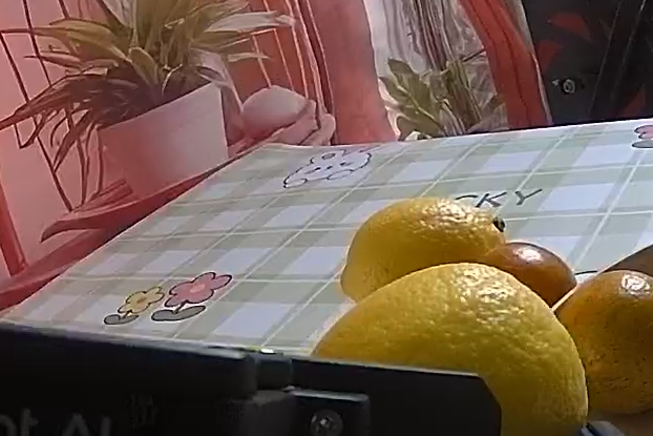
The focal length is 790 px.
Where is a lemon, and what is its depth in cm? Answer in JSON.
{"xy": [408, 235], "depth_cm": 28.5}
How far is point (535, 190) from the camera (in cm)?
42.1
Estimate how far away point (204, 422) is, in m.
0.07
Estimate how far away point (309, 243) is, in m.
0.44
